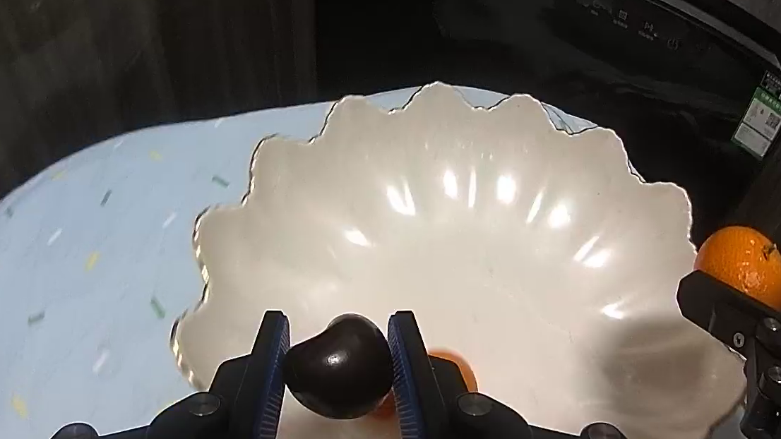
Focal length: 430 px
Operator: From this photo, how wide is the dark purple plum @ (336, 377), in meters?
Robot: Looks like 0.03 m.
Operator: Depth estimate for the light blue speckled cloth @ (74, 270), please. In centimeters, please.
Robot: Looks like 26 cm.
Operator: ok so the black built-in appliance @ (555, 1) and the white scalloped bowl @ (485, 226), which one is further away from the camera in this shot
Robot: The black built-in appliance is the farther one.
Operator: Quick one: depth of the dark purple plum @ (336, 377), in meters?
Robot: 0.10 m from the camera.
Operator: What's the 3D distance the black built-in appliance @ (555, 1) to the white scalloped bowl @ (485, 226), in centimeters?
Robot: My estimate is 26 cm.
